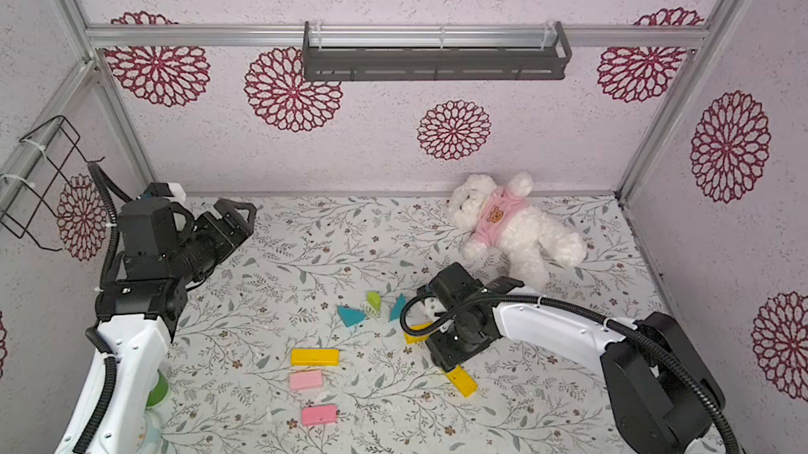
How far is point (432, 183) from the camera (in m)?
1.269
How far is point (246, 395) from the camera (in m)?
0.912
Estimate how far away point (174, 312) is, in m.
0.565
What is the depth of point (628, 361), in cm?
48.4
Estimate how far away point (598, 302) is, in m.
1.042
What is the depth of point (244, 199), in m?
1.230
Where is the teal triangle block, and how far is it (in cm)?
(352, 317), 102.2 cm
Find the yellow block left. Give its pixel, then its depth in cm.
(302, 357), 95.5 cm
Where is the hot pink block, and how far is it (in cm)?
(328, 415), 88.0 cm
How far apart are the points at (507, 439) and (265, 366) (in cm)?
46.2
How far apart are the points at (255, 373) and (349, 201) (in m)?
0.486
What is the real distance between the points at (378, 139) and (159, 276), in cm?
69.3
